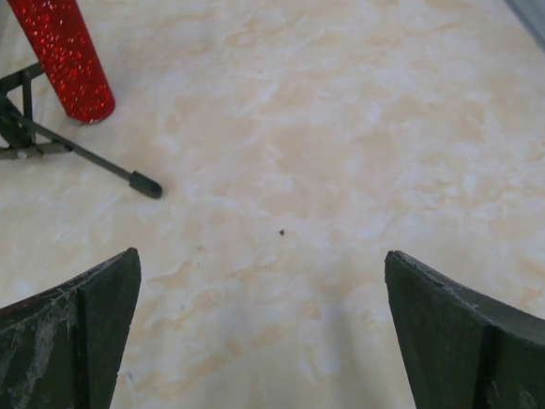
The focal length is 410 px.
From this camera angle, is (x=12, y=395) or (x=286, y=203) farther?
(x=286, y=203)

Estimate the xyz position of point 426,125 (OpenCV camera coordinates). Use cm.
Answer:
(10.8, -5.6, 28.5)

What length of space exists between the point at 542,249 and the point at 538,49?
0.182 meters

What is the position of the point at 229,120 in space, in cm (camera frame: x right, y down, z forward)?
(-3.3, -6.3, 30.8)

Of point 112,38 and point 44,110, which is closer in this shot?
point 44,110

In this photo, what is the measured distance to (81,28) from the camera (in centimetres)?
27.4

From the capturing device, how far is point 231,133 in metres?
0.300

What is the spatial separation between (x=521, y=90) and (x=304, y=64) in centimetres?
16.4

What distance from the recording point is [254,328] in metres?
0.220

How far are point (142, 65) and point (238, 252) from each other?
0.210 meters

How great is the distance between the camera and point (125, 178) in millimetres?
271

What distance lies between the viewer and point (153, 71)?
35.0cm

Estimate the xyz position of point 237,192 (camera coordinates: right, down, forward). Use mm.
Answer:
(-23, -8, 271)

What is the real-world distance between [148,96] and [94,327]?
261mm

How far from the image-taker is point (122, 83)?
0.345 metres

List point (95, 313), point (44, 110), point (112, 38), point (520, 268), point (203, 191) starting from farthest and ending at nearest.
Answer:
point (112, 38) > point (44, 110) > point (203, 191) > point (520, 268) > point (95, 313)

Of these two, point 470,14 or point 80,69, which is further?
point 470,14

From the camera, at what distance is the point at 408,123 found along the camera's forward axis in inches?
11.35

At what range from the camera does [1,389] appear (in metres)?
0.072

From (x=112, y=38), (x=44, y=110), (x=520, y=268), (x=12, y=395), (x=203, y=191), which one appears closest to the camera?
(x=12, y=395)

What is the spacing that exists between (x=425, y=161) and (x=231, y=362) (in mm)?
175

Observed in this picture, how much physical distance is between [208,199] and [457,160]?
0.166m

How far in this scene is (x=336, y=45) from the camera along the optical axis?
0.343 meters
